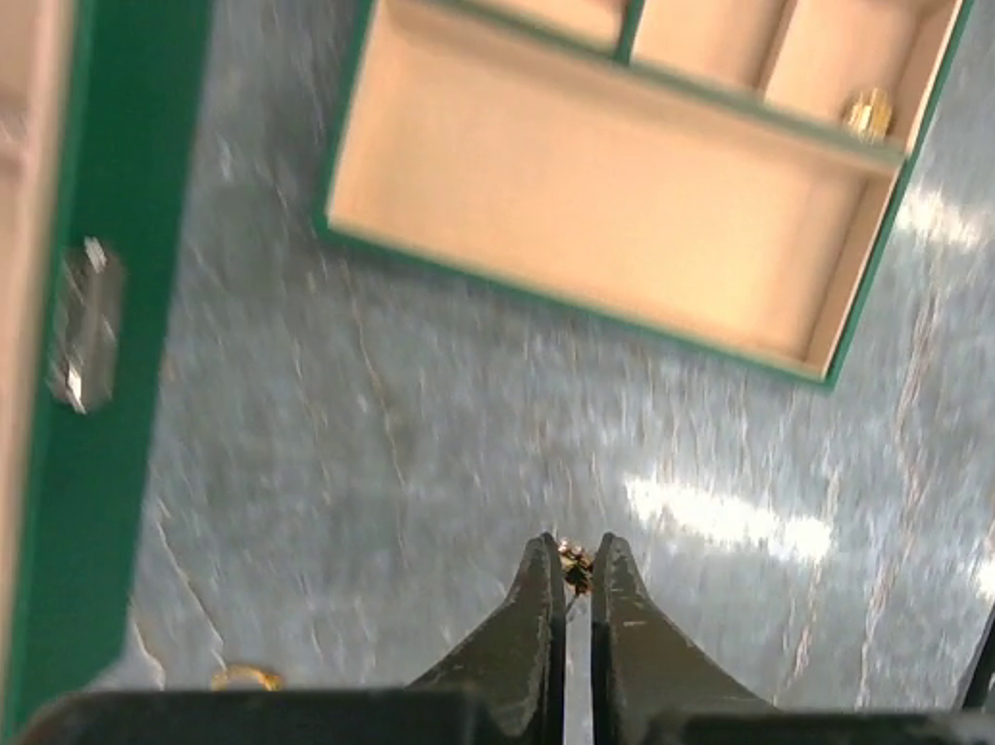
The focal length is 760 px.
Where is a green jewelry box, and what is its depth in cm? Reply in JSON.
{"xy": [678, 166], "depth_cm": 22.3}
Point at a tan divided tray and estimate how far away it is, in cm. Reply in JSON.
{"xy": [18, 37], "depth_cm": 20.0}
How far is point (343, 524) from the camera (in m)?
0.24
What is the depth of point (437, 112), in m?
0.21
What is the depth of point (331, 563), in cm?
24.5
